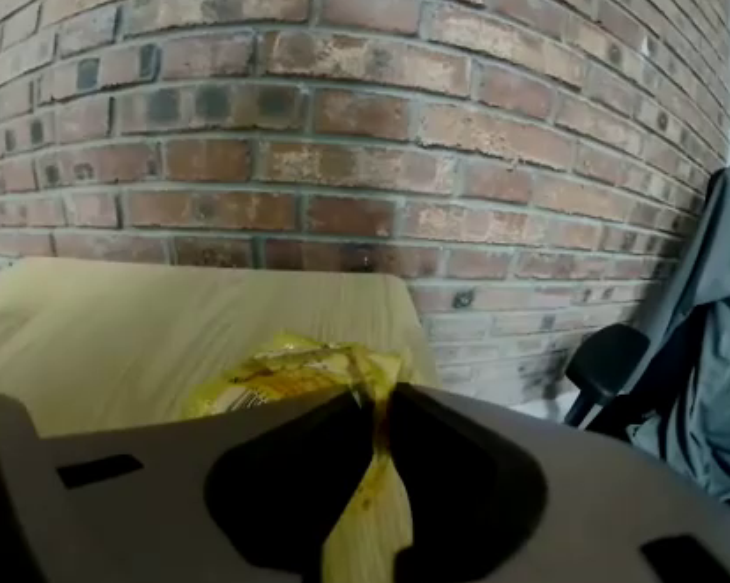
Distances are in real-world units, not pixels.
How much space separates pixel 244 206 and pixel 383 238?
0.572ft

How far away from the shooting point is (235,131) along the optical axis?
0.245 meters

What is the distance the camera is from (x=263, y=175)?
0.275 meters

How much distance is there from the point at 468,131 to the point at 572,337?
49.4cm

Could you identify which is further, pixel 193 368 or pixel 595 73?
pixel 595 73

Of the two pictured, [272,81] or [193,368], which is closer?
[193,368]

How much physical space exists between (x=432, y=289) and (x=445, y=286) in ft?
0.063

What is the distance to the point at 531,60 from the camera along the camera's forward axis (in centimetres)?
21.4

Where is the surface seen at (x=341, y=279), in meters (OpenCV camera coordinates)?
(-0.027, -0.014, 0.303)

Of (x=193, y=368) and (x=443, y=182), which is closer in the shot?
(x=193, y=368)

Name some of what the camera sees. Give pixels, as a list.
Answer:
- crumpled yellow wrapper (284, 374)

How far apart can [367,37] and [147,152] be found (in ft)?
0.936

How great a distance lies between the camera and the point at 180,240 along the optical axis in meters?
0.306

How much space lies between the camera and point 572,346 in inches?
19.78

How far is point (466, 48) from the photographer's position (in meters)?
0.209

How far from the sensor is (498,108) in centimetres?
24.8

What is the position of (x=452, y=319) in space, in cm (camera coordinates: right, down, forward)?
(13.8, 4.7, 41.2)

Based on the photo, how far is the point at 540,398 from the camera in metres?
0.603
